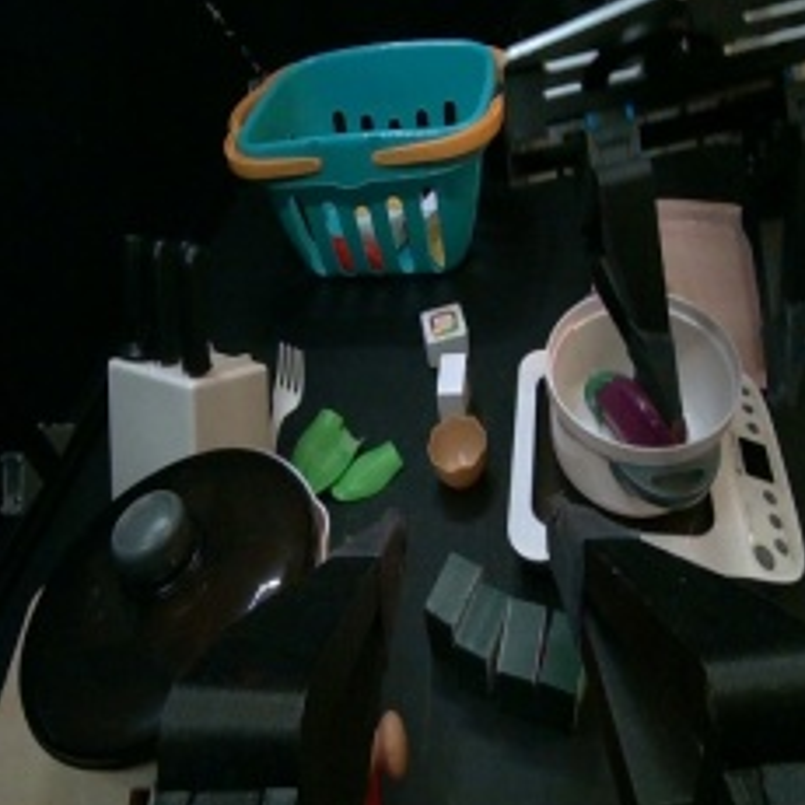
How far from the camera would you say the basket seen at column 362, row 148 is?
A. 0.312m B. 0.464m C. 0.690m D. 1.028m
B.

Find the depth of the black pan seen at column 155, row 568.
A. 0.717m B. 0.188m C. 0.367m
B.

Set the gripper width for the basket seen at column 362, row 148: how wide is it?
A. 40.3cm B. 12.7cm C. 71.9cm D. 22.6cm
D.

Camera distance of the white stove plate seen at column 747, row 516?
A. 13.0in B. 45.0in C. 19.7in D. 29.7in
A.

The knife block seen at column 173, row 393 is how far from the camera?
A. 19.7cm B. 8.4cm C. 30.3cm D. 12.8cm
C.

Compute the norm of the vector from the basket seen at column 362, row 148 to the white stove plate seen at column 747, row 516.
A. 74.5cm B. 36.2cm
B.

